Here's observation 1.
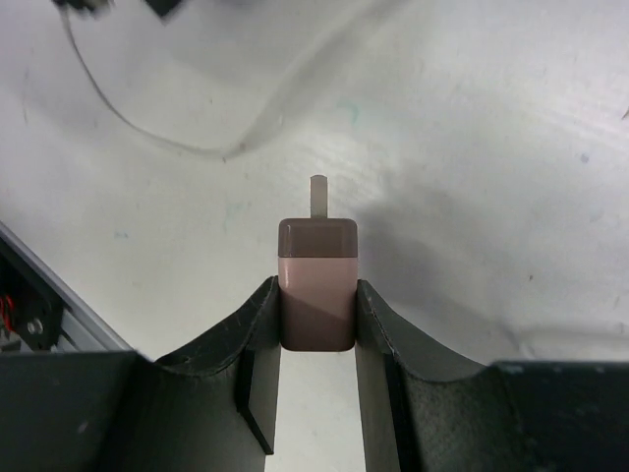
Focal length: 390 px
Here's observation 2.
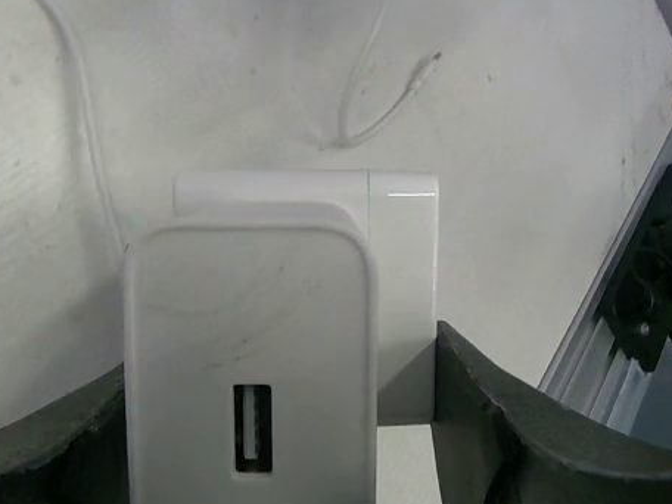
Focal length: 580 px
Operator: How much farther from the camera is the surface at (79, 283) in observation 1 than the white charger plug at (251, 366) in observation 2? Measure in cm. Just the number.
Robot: 24.2
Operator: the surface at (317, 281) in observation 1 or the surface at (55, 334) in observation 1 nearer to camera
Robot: surface at (317, 281) in observation 1
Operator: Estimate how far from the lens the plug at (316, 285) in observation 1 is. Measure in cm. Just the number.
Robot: 12.7
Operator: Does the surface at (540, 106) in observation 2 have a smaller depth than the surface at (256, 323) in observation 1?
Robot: no
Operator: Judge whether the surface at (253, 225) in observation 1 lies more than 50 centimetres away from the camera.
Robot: no
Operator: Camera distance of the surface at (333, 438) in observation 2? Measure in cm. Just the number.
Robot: 8.2
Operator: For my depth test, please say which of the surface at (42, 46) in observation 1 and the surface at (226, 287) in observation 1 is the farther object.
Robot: surface at (42, 46) in observation 1
